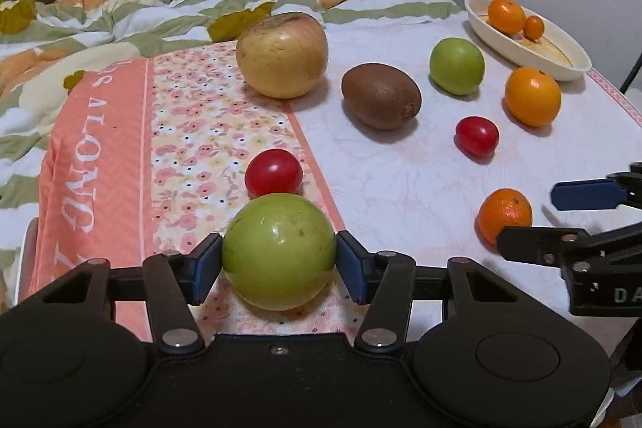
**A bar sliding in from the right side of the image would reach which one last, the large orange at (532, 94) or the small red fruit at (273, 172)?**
The small red fruit

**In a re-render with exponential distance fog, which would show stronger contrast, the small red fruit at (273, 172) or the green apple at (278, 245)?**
The green apple

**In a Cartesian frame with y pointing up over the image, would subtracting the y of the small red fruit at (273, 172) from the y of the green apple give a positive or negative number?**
Negative

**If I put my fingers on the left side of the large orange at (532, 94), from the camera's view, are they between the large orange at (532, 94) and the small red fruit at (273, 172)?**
Yes

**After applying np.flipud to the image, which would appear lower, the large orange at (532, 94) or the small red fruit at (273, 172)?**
The large orange

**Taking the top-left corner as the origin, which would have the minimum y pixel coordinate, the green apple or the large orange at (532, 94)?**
The large orange

